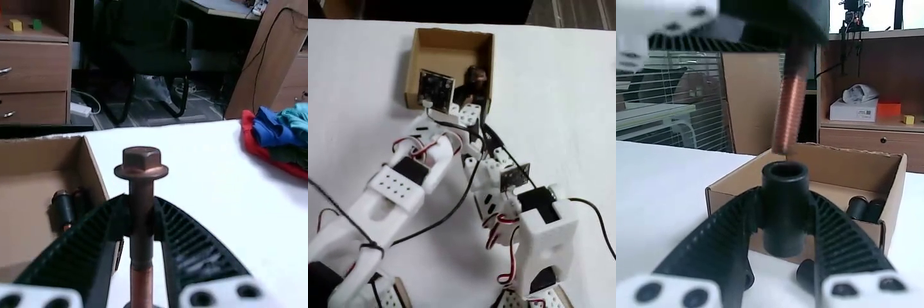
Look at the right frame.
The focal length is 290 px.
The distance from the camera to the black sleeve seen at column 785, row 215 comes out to 12.8 centimeters.
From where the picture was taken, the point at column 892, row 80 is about 164.2 centimeters away.
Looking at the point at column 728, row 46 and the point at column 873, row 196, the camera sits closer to the point at column 728, row 46.
